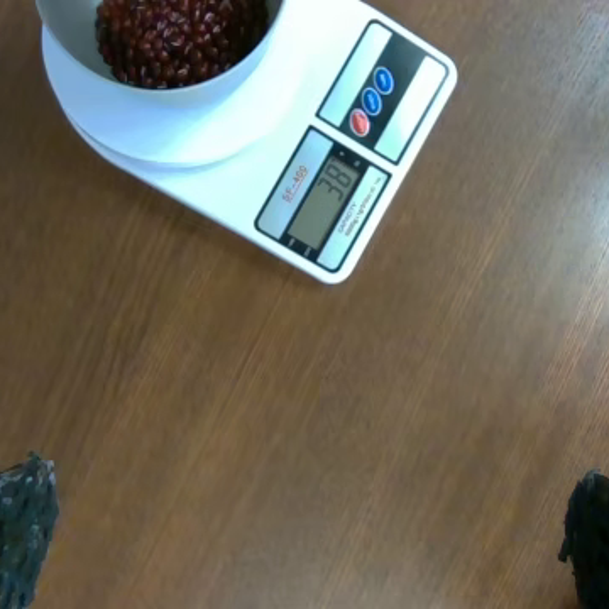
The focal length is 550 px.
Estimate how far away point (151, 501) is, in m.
0.324
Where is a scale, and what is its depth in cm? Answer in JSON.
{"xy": [283, 158], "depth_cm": 31.4}
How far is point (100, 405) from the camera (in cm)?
32.7
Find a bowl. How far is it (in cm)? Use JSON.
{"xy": [80, 34], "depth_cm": 27.8}
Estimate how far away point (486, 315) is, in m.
0.335
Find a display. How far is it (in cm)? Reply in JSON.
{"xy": [337, 180], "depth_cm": 31.8}
